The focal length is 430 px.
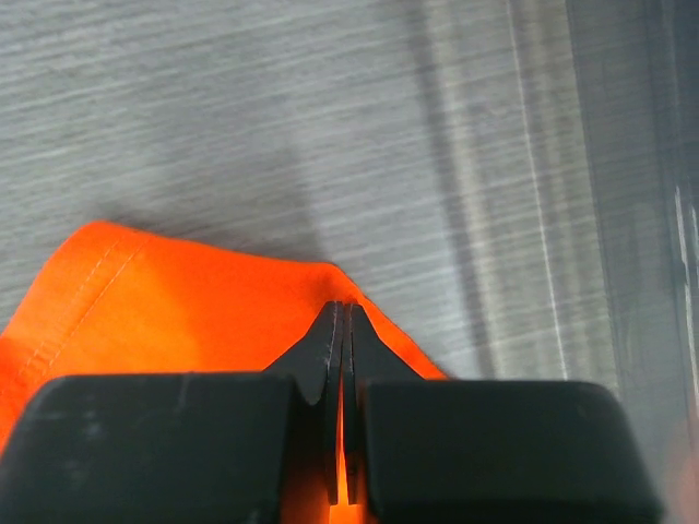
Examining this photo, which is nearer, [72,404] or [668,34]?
[72,404]

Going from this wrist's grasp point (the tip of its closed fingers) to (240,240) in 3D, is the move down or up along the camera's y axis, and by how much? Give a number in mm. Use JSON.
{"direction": "up", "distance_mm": 25}

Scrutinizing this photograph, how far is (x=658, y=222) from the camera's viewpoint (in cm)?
15.7

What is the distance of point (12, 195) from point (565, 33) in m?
0.192

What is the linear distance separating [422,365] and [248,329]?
6.4cm

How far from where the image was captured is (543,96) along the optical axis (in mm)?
146

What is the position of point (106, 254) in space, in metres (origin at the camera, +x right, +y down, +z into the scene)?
(-0.079, -0.002, 0.136)

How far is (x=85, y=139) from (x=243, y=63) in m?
0.057

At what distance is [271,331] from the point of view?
146mm

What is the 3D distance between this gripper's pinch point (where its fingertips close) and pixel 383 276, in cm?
1.9

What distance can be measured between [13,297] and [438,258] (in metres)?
0.147

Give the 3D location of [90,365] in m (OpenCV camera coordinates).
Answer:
(-0.088, 0.035, 0.144)

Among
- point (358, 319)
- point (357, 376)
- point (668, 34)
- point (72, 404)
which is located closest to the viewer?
point (72, 404)

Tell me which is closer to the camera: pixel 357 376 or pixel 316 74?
pixel 357 376

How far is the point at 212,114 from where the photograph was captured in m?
0.139

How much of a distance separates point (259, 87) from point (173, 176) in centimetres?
4.1

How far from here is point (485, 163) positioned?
0.488 feet

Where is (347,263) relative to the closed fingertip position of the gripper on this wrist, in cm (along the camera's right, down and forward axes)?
(0.2, -1.7, 0.2)

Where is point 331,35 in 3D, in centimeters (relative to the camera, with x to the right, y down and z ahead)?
(-0.6, -7.3, 13.8)

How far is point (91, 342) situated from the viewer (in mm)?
141

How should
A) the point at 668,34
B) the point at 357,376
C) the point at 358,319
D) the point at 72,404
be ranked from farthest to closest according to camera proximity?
the point at 668,34
the point at 358,319
the point at 357,376
the point at 72,404

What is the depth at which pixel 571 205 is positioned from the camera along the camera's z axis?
154mm

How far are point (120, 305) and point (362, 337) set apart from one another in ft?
0.281

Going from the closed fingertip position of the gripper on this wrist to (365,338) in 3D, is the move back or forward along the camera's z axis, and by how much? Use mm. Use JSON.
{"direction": "back", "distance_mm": 45}

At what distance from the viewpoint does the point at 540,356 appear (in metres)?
0.163

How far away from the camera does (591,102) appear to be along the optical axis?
0.148 metres

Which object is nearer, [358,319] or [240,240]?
[358,319]
